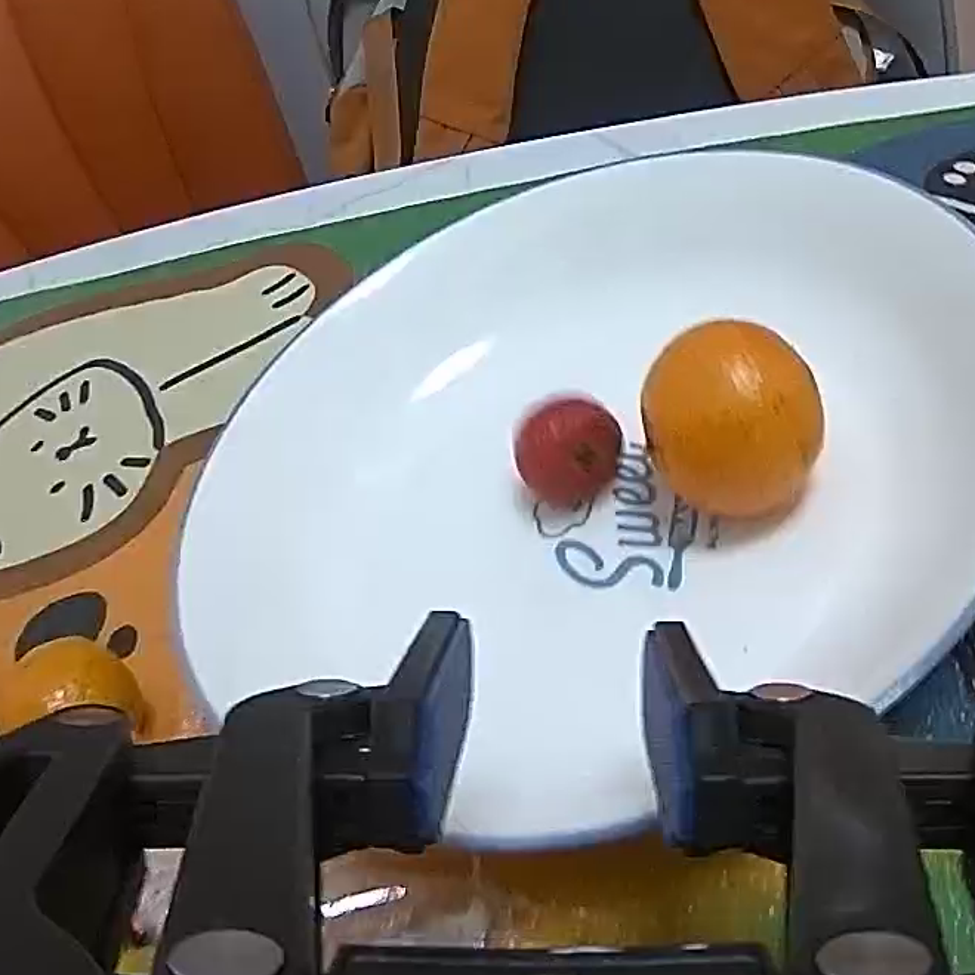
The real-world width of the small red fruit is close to 2.5 cm.
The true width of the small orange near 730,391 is 3.9 cm.
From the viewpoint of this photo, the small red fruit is 26.4 cm away.
